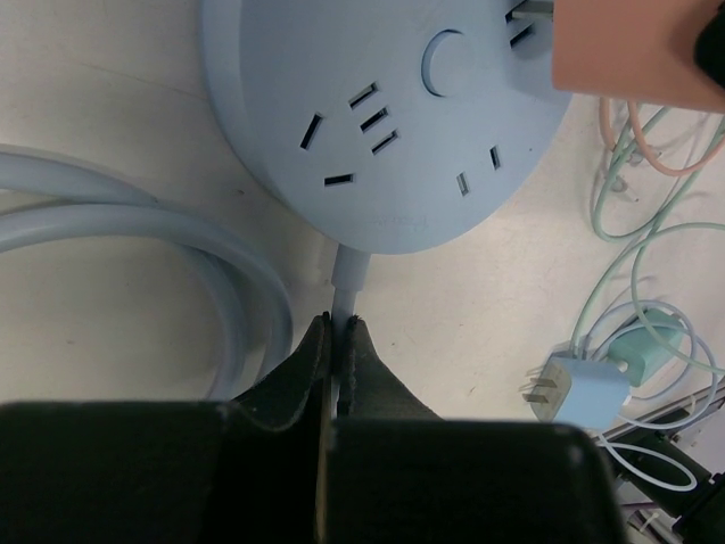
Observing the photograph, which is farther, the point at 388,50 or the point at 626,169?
the point at 626,169

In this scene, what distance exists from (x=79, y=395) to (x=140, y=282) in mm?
40

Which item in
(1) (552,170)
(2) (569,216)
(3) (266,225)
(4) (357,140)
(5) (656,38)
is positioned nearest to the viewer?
(5) (656,38)

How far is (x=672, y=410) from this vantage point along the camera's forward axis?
53.4 centimetres

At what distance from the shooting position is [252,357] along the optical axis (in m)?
0.154

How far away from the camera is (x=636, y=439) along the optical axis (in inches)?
18.88

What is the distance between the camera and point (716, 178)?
27.9 centimetres

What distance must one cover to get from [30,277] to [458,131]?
112 millimetres

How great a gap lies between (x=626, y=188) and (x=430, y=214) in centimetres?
16.0

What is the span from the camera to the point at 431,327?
200 mm

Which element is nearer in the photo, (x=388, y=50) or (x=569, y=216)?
(x=388, y=50)

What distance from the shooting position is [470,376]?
0.239 metres

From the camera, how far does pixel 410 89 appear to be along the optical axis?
10.2 cm

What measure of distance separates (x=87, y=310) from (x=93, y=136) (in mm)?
46

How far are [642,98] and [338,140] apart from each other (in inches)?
2.46

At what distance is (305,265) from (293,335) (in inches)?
1.11

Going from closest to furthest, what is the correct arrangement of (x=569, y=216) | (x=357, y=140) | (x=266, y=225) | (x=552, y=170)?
(x=357, y=140) < (x=266, y=225) < (x=552, y=170) < (x=569, y=216)

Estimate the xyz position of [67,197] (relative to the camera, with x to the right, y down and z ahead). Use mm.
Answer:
(-68, -17, 101)

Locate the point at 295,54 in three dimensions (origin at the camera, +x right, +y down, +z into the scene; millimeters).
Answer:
(-13, -42, 86)

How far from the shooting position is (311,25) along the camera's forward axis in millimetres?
85

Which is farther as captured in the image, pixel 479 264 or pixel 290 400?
pixel 479 264

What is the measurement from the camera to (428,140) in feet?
0.365

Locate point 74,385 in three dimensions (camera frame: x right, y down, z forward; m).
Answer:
(-0.082, 0.032, 0.125)
